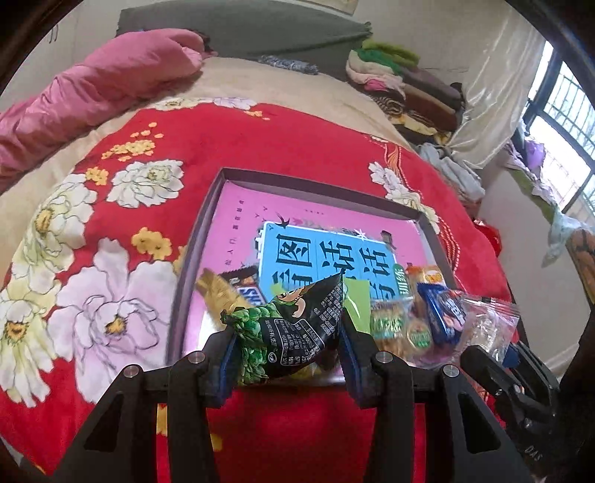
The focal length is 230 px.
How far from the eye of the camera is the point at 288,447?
5.15 inches

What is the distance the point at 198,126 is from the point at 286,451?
47.7 centimetres

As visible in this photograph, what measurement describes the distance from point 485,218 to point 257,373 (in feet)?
6.008

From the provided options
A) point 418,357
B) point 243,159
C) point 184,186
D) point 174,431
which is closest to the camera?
point 174,431

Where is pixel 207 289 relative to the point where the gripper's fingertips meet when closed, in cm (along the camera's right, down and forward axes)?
(-5.8, -1.1, 1.7)

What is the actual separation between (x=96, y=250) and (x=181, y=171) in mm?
148

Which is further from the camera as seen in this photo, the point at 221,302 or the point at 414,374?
the point at 221,302

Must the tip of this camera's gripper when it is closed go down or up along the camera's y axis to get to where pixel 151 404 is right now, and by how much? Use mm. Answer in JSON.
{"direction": "down", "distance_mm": 20}

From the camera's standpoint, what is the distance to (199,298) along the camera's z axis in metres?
0.184

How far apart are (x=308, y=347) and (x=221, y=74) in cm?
110.6

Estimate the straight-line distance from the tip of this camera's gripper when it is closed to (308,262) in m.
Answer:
0.111

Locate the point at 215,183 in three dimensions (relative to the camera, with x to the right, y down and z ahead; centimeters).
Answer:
(-8.7, -8.0, 24.1)

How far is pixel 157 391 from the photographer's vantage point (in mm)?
59

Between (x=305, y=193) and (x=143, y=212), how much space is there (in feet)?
0.643

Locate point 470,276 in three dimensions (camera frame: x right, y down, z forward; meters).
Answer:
(0.289, 0.037, 0.290)

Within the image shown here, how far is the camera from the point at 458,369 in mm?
62

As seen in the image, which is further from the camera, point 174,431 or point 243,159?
point 243,159

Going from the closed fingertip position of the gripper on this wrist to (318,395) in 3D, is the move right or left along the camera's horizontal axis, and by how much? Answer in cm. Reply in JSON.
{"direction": "right", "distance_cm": 2.1}

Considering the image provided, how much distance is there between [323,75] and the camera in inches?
51.99

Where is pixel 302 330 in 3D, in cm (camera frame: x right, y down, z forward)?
(0.4, 3.2, 9.2)

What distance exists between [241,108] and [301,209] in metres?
0.355

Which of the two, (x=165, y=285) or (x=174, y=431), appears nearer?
(x=174, y=431)

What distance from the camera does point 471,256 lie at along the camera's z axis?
0.315 meters

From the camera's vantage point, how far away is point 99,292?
162mm

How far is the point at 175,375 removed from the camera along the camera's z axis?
0.200ft

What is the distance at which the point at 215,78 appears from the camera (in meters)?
0.681

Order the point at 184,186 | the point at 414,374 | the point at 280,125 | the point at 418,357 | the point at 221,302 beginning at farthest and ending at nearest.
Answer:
the point at 280,125, the point at 184,186, the point at 418,357, the point at 221,302, the point at 414,374
